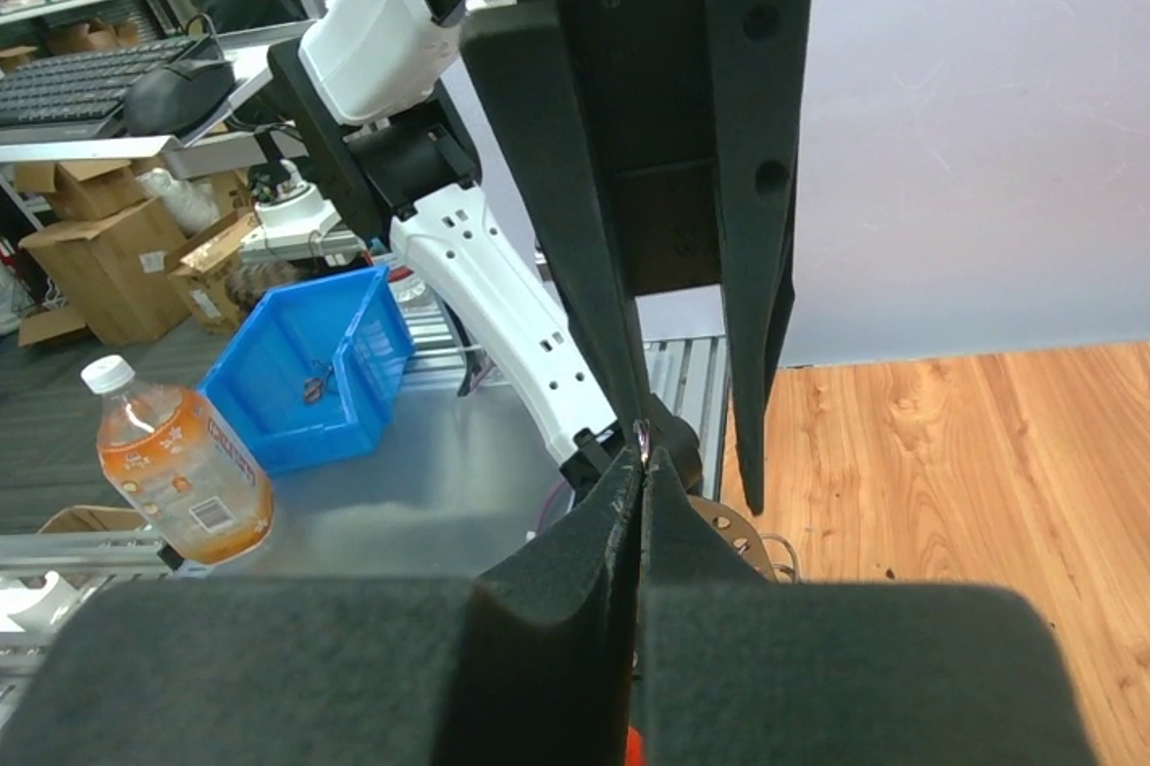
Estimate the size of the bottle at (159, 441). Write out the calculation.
Actual span ≈ 20.1 cm
Opposite edges: (94, 363), (247, 548)
Span in the image = sqrt((247 - 94)^2 + (548 - 363)^2) = 240 px
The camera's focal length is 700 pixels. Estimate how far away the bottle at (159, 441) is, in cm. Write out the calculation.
Depth = focal length * actual span / span in the image = 700 * 20.1 / 240 = 58.6 cm
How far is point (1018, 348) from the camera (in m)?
0.738
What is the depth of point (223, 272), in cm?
275.6
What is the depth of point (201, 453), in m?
0.588
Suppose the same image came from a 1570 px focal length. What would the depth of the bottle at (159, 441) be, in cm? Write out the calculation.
Depth = focal length * actual span / span in the image = 1570 * 20.1 / 240 = 131.5 cm
